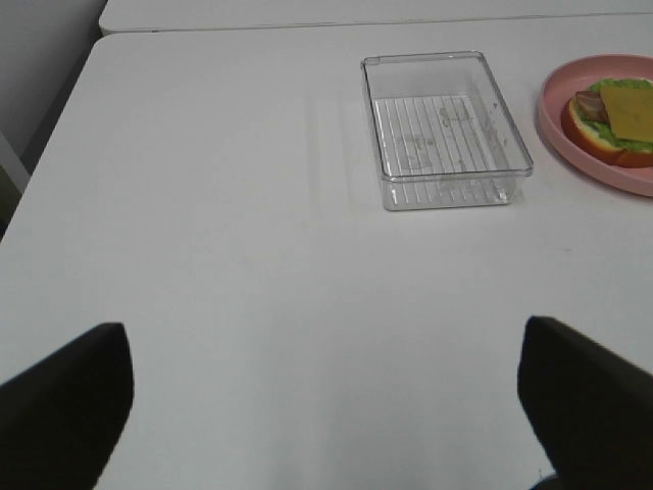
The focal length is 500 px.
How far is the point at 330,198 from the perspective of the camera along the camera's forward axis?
1.588 feet

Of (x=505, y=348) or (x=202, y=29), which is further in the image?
(x=202, y=29)

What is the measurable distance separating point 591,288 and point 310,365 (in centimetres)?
23.8

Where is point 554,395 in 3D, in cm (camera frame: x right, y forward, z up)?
(4.8, 10.6, -3.6)

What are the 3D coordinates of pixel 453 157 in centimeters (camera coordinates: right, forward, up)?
(13.3, 51.9, 6.7)

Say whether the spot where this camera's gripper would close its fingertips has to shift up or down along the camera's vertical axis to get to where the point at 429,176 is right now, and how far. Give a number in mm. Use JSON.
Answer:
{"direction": "up", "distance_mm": 72}

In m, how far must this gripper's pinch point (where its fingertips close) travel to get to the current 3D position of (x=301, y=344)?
0.271

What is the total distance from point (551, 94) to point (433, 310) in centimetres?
31.3

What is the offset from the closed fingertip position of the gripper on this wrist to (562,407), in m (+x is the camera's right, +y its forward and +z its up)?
(0.048, -0.018, -0.006)

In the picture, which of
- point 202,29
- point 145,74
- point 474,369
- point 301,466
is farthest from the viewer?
point 202,29

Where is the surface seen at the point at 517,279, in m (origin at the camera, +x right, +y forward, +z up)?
(0.161, 0.422, -0.047)

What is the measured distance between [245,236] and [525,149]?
0.264m

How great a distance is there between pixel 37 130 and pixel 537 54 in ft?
2.049

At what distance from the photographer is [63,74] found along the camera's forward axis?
26.14 inches

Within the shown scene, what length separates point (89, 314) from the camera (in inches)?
15.88

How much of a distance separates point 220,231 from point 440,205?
20.5 centimetres

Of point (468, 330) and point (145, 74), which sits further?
point (145, 74)

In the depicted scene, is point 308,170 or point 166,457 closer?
point 166,457

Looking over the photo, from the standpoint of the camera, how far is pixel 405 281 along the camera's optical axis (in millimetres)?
421

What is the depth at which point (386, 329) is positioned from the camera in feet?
1.287

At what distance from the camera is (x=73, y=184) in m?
0.498

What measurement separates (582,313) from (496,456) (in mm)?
139

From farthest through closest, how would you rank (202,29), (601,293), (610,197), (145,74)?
(202,29), (145,74), (610,197), (601,293)

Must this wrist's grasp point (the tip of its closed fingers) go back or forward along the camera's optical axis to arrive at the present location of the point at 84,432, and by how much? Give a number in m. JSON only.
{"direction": "back", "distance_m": 0.022}

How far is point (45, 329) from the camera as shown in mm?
395

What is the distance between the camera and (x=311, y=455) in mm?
332

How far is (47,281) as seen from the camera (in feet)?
1.392
